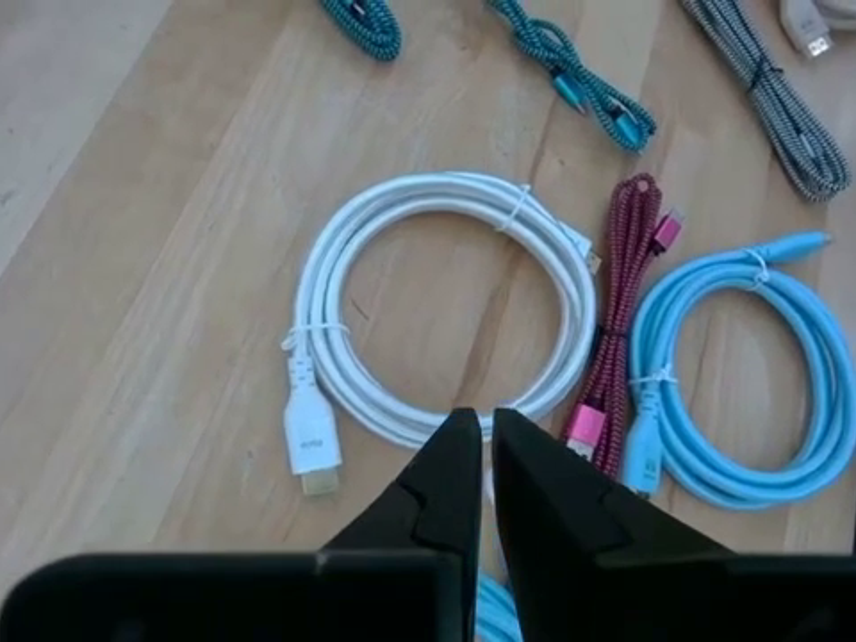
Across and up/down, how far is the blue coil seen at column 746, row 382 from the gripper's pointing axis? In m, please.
The sideways and vertical offset from the gripper's axis to the blue coil seen at column 746, row 382 is 0.158 metres right and 0.077 metres down.
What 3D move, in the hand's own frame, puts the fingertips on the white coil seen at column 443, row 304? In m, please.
It's 0.004 metres left, 0.026 metres down and 0.158 metres forward.
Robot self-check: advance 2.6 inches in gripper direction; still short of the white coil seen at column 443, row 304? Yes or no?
yes
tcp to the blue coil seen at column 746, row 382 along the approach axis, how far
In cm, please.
18.1 centimetres from the fingertips.
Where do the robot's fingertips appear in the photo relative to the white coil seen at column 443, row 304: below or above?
In the photo, the robot's fingertips are below the white coil seen at column 443, row 304.
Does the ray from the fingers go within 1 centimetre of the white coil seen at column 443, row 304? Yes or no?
no
